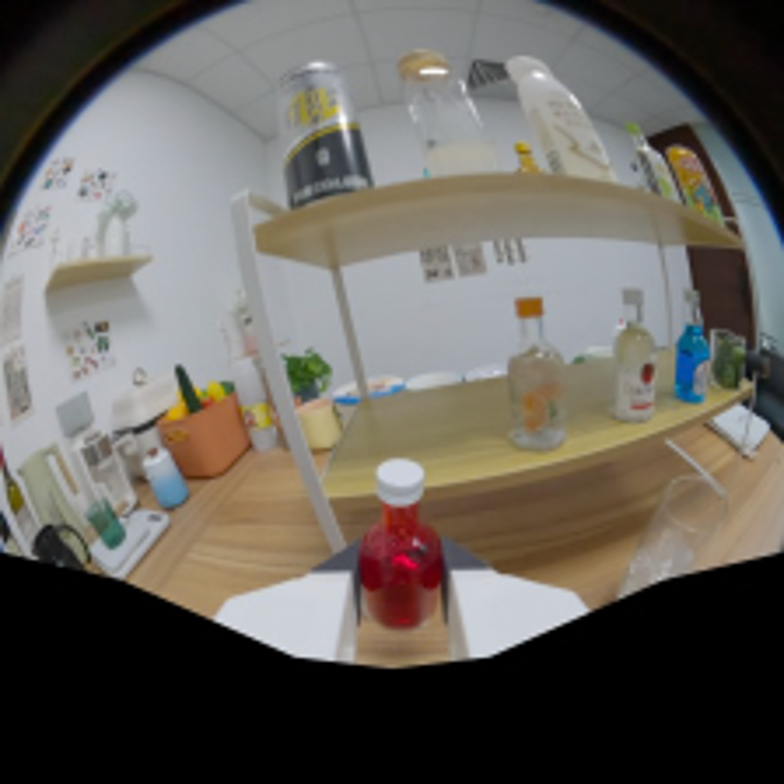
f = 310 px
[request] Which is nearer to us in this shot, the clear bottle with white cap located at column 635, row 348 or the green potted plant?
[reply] the clear bottle with white cap
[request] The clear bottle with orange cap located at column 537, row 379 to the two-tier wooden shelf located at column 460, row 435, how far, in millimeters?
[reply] 83 mm
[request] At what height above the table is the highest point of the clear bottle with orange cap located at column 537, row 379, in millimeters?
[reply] 250 mm
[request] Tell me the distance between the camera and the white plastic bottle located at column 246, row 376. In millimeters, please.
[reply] 619 mm
